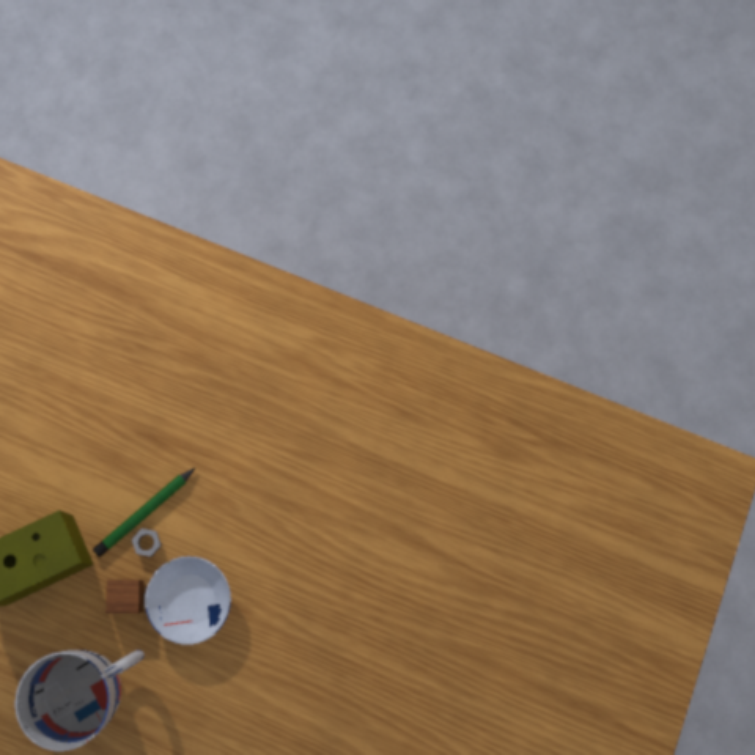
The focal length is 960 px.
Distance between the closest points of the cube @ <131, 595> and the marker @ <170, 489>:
1.0 inches
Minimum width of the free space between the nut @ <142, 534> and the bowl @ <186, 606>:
0.8 inches
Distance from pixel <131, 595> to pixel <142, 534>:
2.5 inches
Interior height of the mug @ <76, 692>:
3.4 inches
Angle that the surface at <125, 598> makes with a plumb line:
90°
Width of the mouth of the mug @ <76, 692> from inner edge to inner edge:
3.2 inches
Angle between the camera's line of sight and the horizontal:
76°
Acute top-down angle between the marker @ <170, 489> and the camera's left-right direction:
43°
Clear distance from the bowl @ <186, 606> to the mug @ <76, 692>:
1.0 inches
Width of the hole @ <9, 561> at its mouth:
0.5 inches
